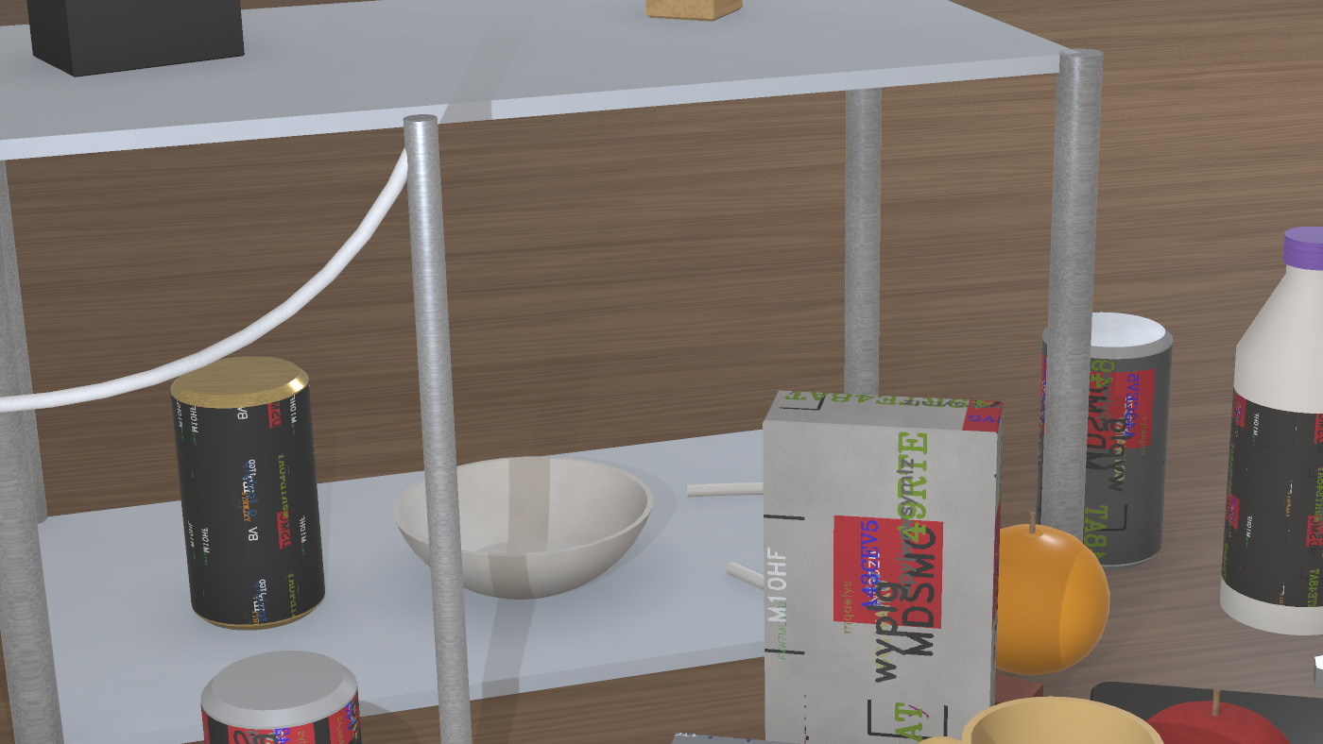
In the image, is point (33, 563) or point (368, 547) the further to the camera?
point (368, 547)

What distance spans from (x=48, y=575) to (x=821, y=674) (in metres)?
0.45

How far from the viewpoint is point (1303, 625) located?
1082mm

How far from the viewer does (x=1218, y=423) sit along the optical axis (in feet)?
4.46

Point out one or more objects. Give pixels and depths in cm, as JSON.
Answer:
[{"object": "bowl", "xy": [534, 522], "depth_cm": 118.9}]

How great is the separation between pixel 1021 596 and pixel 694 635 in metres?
0.16

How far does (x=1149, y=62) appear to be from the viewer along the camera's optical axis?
2403 mm

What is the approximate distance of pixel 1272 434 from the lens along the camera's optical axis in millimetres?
1058

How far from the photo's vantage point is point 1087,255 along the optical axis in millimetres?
1045

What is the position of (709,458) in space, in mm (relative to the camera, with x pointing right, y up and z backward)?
(28, -50, -1302)

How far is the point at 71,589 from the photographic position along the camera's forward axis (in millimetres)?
1146

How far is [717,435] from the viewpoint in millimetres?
1337

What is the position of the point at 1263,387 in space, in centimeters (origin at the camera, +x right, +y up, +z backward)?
(28.3, -0.7, -105.5)

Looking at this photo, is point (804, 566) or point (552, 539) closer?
point (804, 566)

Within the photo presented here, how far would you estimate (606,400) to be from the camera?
56.06 inches

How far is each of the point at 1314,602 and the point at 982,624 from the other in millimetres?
244

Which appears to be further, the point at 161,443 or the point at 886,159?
the point at 886,159

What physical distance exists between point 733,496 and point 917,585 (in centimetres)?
33.6
